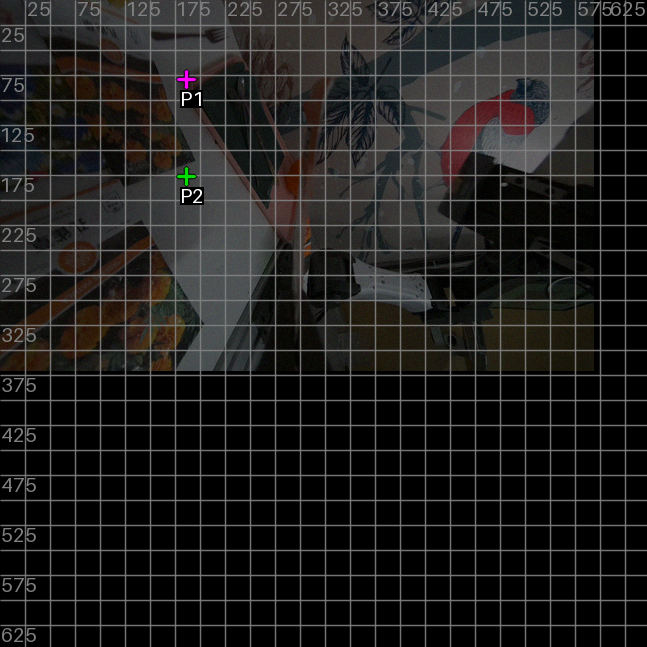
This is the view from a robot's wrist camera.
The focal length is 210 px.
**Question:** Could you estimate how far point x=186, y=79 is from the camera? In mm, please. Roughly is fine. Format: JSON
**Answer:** {"answer_mm": 331}

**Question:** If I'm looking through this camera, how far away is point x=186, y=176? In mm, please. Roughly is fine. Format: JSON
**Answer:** {"answer_mm": 281}

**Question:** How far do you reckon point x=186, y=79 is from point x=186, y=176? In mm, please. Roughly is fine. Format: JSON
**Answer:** {"answer_mm": 156}

